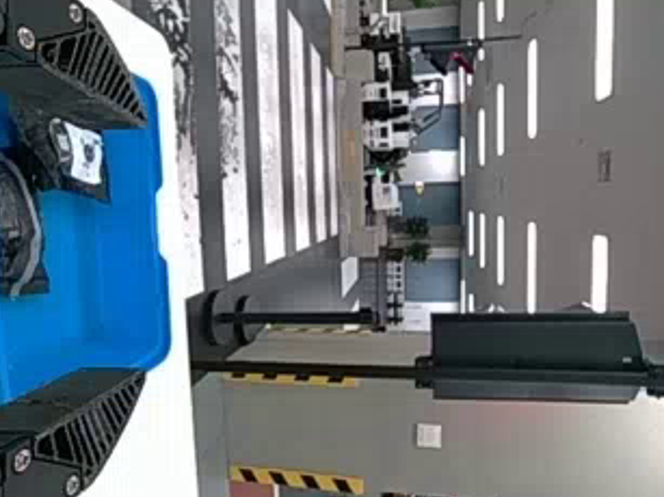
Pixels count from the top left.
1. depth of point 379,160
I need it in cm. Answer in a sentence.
The range from the camera to point 379,160 is 1037.4 centimetres.
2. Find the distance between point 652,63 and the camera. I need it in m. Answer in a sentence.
The depth of point 652,63 is 3.316 metres.
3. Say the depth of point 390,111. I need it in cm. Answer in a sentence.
From the viewpoint of this photo, point 390,111 is 962.6 centimetres away.
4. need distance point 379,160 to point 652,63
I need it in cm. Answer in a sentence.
The real-world distance between point 379,160 and point 652,63 is approximately 718.5 centimetres.
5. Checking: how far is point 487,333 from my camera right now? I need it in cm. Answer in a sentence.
From the viewpoint of this photo, point 487,333 is 177.0 centimetres away.
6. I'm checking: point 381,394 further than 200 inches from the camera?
No
